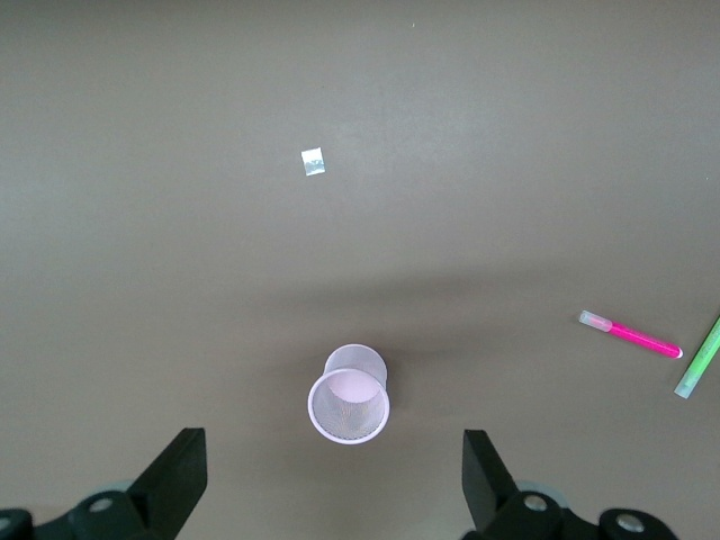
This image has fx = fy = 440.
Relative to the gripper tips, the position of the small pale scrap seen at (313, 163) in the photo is higher.
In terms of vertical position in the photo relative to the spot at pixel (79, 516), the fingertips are further up.
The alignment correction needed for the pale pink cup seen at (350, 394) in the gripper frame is 1 centimetre to the left and 13 centimetres down.
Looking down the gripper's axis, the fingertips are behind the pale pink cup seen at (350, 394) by 40 centimetres.
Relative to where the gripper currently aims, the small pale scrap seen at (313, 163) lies 5 centimetres to the left and 16 centimetres up.
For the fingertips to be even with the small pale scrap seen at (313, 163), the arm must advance 38 centimetres.
